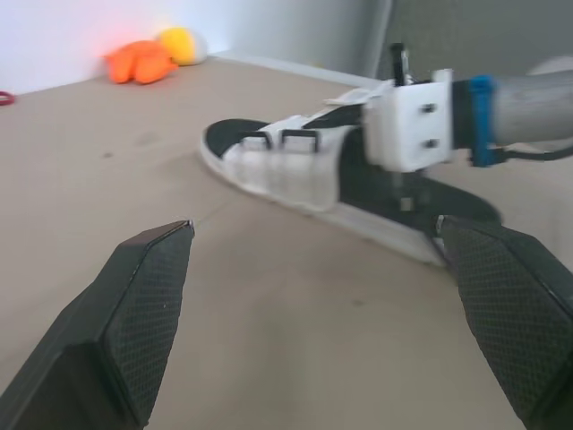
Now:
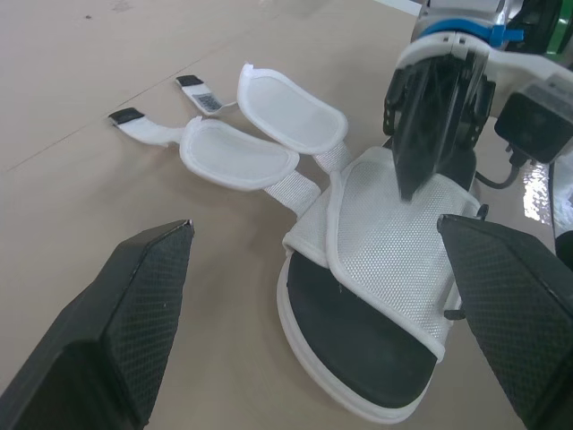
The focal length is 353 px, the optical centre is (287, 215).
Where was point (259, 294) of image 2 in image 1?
out of view
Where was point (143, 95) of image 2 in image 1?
hidden
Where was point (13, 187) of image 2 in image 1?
out of view
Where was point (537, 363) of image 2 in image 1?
on the gripper
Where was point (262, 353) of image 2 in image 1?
out of view
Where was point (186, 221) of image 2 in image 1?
on the gripper
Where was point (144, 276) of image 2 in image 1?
on the gripper
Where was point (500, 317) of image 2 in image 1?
on the gripper
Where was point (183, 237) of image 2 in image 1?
on the gripper
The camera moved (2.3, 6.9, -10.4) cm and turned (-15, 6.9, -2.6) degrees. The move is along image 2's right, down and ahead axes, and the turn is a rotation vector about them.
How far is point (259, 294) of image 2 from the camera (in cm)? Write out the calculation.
Same point in image 1: out of view, so can't triangulate
Depth ≈ 20.2 cm
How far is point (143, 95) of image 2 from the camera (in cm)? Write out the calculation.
Same point in image 1: hidden, so can't triangulate
Depth ≈ 32.0 cm
